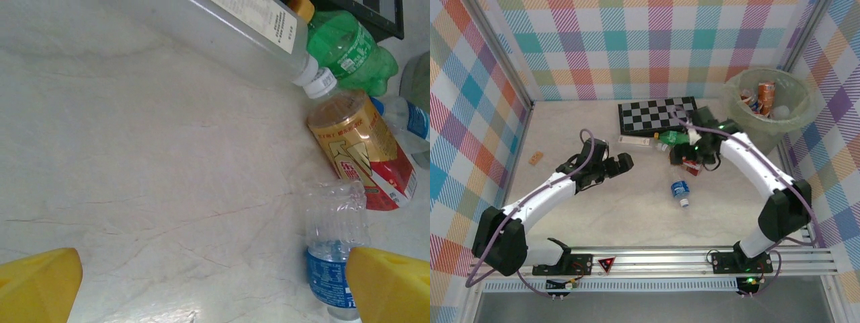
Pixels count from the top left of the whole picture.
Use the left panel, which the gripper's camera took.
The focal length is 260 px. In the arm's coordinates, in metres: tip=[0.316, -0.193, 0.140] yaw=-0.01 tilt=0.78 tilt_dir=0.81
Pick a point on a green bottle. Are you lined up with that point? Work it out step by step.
Green bottle: pixel (350, 50)
Where the gripper would land if lowered straight down: (119, 223)
Error right in the picture ≈ 0.207 m
Error up in the picture ≈ 0.161 m
Picture right, in the arm's axes = (cos(yaw), sin(yaw)) = (cos(-0.01), sin(-0.01)) = (1.000, -0.010)
Picture up, in the arm's axes = (-sin(yaw), cos(yaw)) = (0.010, 1.000)
Move = error right × picture right + error up × picture up = 0.207 × (1.000, -0.010) + 0.161 × (0.010, 1.000) = (0.209, 0.159) m
New position = tip + move = (0.316, -0.193) + (0.209, 0.159) = (0.525, -0.034) m
Length of the move = √(0.209² + 0.159²) = 0.263 m
Lined up (within 0.02 m)? 0.263 ≥ 0.02, so no
